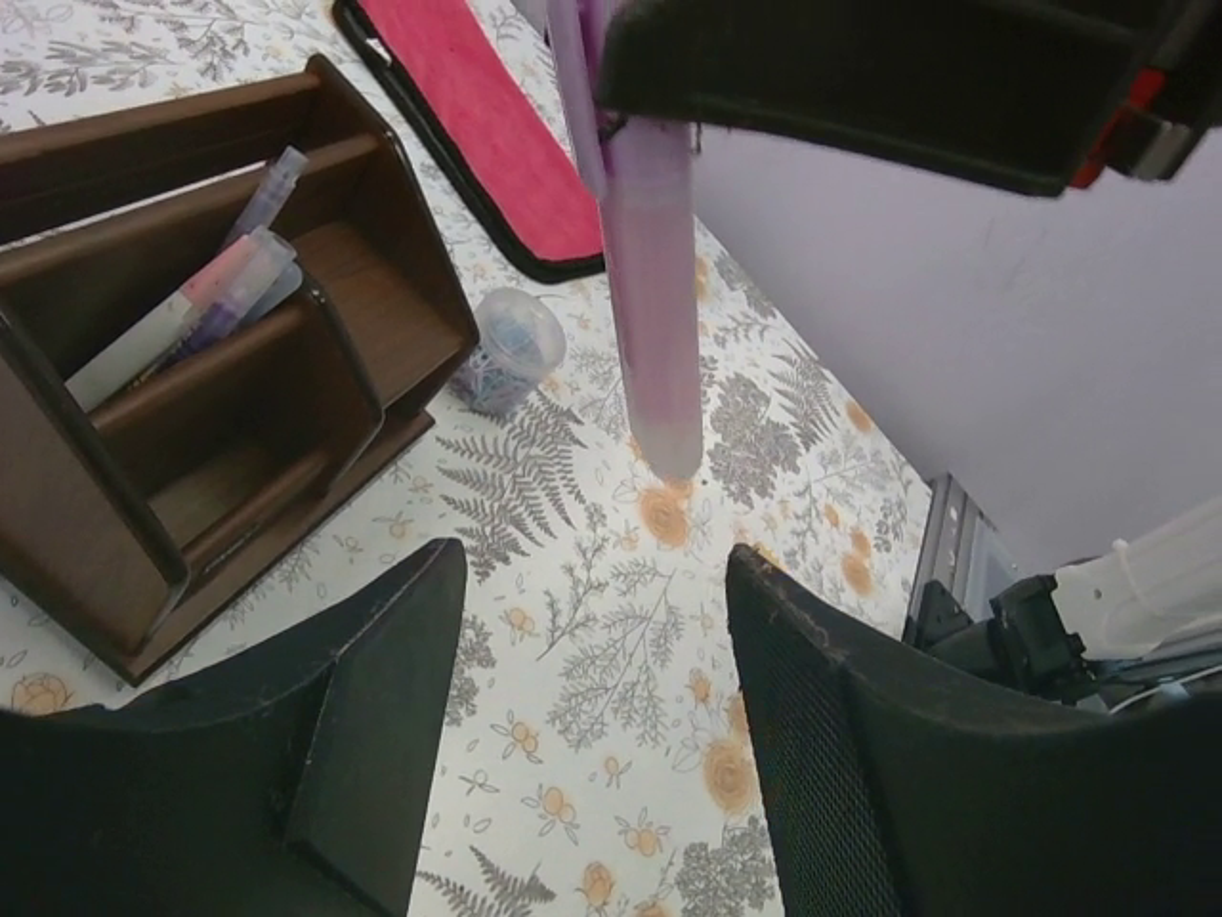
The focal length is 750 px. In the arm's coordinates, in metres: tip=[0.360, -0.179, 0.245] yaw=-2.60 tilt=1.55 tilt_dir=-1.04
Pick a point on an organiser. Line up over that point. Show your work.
Organiser: at (96, 549)
Spot straight below the gripper: (260, 798)
Offset right in the picture: about -0.086 m
Offset up in the picture: about 0.046 m
Picture right, in the arm's axes = (cos(yaw), sin(yaw)) = (cos(-2.60), sin(-2.60)) = (-0.857, -0.516)
Picture up, in the arm's axes = (-sin(yaw), cos(yaw)) = (0.516, -0.857)
Move = offset right * picture right + offset up * picture up = -0.086 * (-0.857, -0.516) + 0.046 * (0.516, -0.857) = (0.097, 0.005) m
New position = tip + move = (0.360, -0.179) + (0.097, 0.005) = (0.457, -0.174) m
Distance to move = sqrt(0.097^2 + 0.005^2) = 0.097 m
Lined up before moving (within 0.02 m)? 0.097 >= 0.02, so no
